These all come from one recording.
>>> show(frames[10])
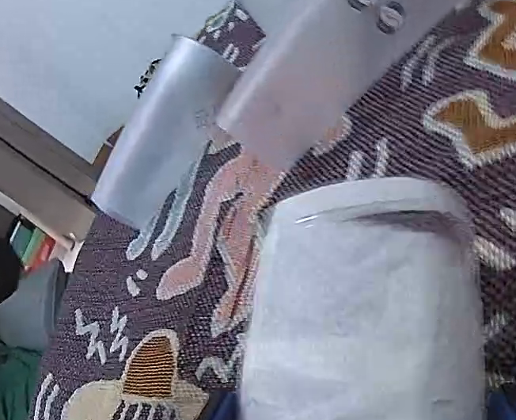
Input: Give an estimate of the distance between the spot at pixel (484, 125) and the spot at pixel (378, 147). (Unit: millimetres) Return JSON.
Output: {"result_mm": 61}
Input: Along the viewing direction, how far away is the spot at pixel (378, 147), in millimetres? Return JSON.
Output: {"result_mm": 243}
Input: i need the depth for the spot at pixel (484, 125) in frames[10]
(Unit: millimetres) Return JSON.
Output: {"result_mm": 195}
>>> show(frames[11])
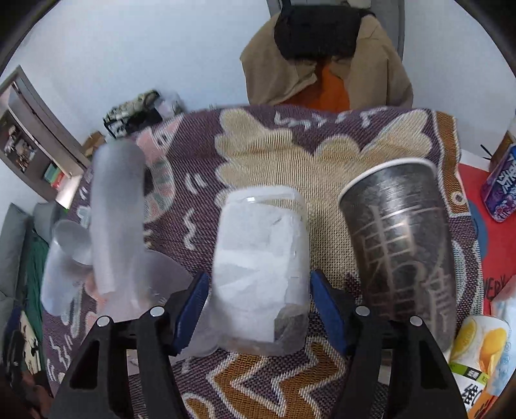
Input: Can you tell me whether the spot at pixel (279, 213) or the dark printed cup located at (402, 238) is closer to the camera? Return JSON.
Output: {"result": "dark printed cup located at (402, 238)"}
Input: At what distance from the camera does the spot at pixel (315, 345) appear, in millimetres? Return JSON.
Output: {"result_mm": 130}
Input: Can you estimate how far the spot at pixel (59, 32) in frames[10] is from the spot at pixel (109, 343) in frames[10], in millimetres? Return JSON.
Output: {"result_mm": 2324}
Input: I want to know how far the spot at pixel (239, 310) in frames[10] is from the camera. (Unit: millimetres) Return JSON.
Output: {"result_mm": 248}
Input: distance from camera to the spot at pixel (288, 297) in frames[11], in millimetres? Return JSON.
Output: {"result_mm": 98}
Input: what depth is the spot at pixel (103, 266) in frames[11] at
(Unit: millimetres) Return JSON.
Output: {"result_mm": 149}
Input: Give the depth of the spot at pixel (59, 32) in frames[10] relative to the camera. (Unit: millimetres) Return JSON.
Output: {"result_mm": 2234}
